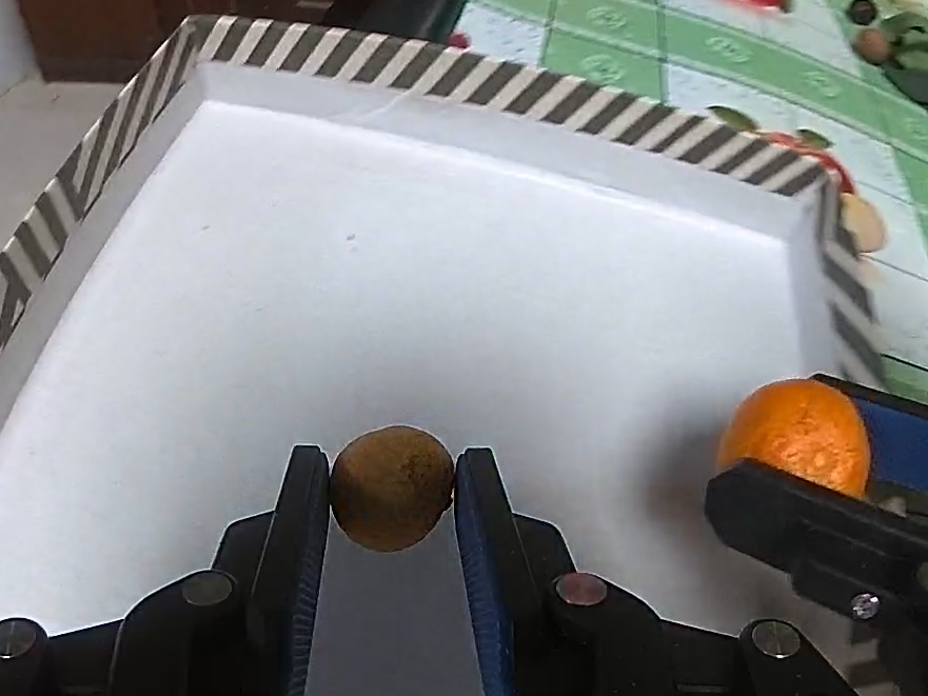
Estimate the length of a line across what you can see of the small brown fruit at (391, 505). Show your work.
Real span ≈ 2.4 cm
Endpoints: (391, 425), (391, 552)
Span in the image = 552 − 425 = 127 px
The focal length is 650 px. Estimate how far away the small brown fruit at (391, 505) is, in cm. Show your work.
Distance from the camera = focal length × real span ÷ span in the image = 650 × 2.4 ÷ 127 = 12.3 cm
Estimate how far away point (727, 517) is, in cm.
10.6
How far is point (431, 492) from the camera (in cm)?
11.6
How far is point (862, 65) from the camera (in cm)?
29.8
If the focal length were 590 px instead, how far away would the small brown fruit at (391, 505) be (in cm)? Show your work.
Distance from the camera = focal length × real span ÷ span in the image = 590 × 2.4 ÷ 127 = 11.1 cm
